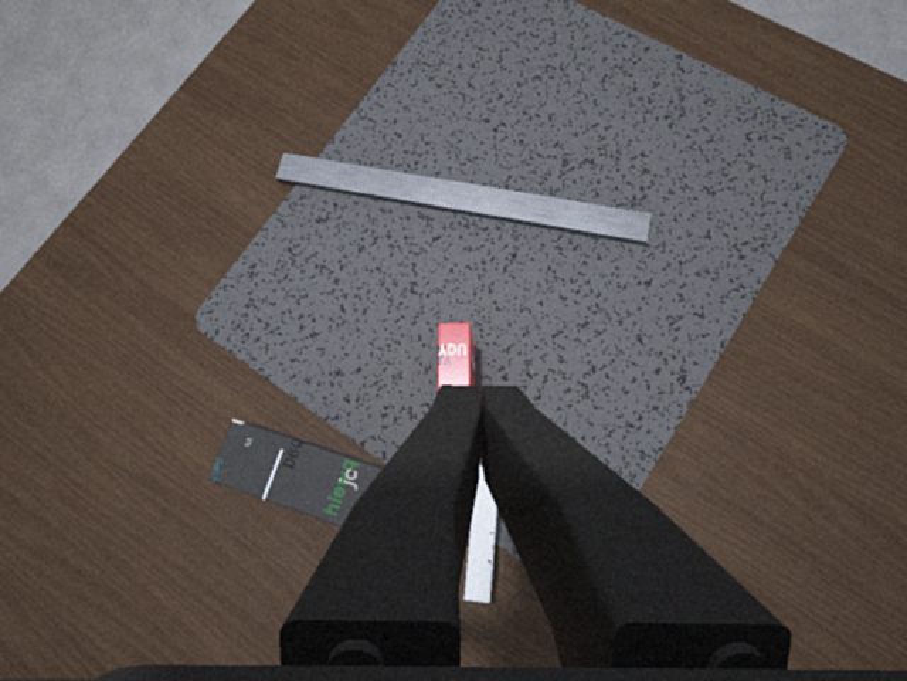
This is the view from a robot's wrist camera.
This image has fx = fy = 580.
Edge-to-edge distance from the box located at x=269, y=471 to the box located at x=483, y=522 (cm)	4.2
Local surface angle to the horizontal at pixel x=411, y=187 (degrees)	0
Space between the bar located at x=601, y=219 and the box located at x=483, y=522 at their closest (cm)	15.1
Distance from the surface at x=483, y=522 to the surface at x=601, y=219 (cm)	19.4
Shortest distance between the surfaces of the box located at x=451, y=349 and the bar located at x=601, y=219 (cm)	8.3
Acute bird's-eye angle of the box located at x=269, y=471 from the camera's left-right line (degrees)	18
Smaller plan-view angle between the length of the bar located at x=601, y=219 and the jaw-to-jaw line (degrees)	12
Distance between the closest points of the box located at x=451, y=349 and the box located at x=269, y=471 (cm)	4.5
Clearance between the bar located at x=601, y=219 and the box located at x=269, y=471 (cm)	15.8
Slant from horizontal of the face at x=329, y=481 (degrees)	0
